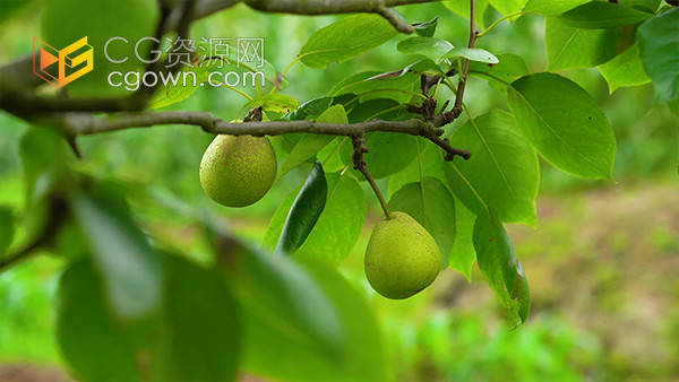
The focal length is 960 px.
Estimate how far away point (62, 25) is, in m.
0.483
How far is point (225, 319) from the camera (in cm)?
45.4
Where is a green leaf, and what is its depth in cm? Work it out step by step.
Location: (120, 253)
Edge pixels: (93, 194), (147, 313)
Size in the image = sqrt((147 - 93)**2 + (313 - 194)**2) = 131 px
Physical size ~ 5.7 cm
Distance from the camera = focal length * physical size / size in the image = 960 * 5.7 / 131 = 41.8 cm
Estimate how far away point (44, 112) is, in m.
0.471
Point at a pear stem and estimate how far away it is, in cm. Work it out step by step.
Location: (367, 173)
Edge pixels: (352, 136), (388, 218)
Size in the image = sqrt((388 - 352)**2 + (218 - 136)**2) = 90 px
Physical size ~ 6.8 cm
Distance from the camera = focal length * physical size / size in the image = 960 * 6.8 / 90 = 72.5 cm
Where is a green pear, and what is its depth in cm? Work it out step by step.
Location: (401, 257)
Edge pixels: (400, 298), (403, 213)
Size in the image = sqrt((403 - 400)**2 + (298 - 213)**2) = 85 px
Physical size ~ 6.6 cm
Distance from the camera = focal length * physical size / size in the image = 960 * 6.6 / 85 = 74.5 cm
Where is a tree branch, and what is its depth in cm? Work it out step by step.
Location: (248, 126)
Edge pixels: (48, 119), (469, 153)
Size in the image = sqrt((469 - 48)**2 + (153 - 119)**2) = 422 px
Physical size ~ 25.9 cm
Distance from the camera = focal length * physical size / size in the image = 960 * 25.9 / 422 = 58.9 cm
